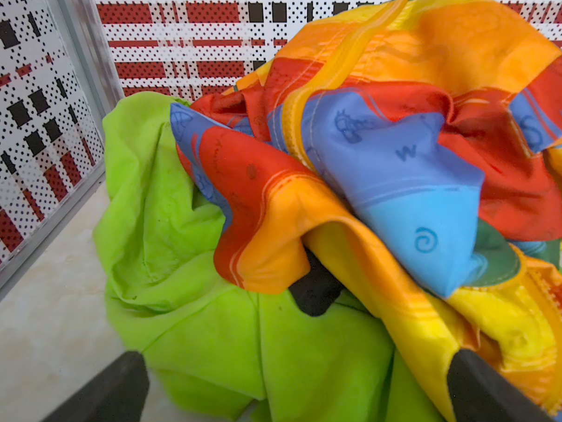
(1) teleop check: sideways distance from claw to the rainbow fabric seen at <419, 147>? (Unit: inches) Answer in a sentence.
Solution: The side offset from the fingertips to the rainbow fabric seen at <419, 147> works out to 1.8 in to the right.
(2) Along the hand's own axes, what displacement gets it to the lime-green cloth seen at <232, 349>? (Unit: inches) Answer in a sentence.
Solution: The fingertips will meet the lime-green cloth seen at <232, 349> after a gripper-frame move of 1.3 in to the left, 2.3 in down and 2.1 in forward.
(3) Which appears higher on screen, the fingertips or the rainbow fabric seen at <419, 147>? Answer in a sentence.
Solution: The rainbow fabric seen at <419, 147> is higher in the picture.
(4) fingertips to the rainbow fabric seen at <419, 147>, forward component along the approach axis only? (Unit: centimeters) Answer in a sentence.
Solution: In the gripper's forward direction, the gap from the tips to the rainbow fabric seen at <419, 147> measures 4.2 cm.
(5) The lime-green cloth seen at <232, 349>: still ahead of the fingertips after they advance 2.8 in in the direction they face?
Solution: nope
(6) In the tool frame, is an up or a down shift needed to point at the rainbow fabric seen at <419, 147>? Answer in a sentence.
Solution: In the gripper's own frame, the vertical direction toward the rainbow fabric seen at <419, 147> is up.
